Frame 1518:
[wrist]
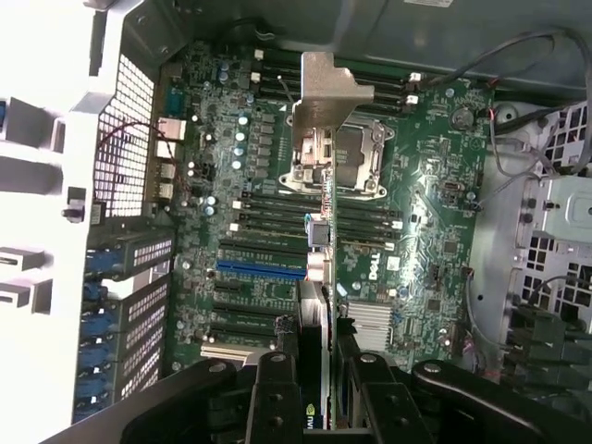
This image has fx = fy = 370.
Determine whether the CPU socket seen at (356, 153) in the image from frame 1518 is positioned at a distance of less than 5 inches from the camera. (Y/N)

N.

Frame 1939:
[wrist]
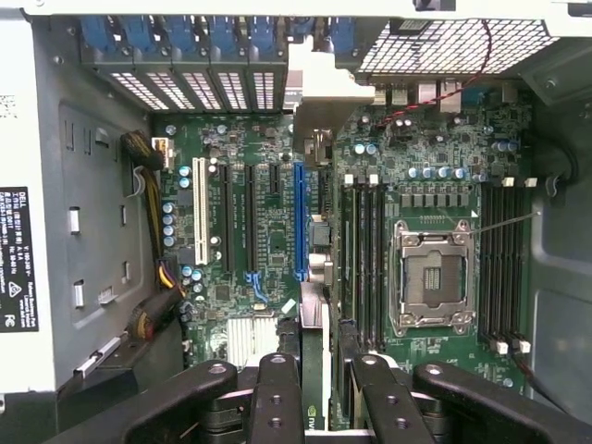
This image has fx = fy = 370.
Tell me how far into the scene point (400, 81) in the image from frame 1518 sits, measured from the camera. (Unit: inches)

About 13.3 inches.

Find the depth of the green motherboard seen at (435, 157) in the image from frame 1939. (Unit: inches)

About 12.3 inches.

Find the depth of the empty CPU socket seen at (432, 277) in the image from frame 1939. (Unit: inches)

About 12.4 inches.

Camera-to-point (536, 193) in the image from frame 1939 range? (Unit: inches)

About 12.5 inches.

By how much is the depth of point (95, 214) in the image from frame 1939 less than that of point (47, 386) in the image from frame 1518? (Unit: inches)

6.3 inches.

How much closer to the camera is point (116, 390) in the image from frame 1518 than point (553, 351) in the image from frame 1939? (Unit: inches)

2.1 inches.

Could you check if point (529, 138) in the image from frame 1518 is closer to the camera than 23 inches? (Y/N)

Y.

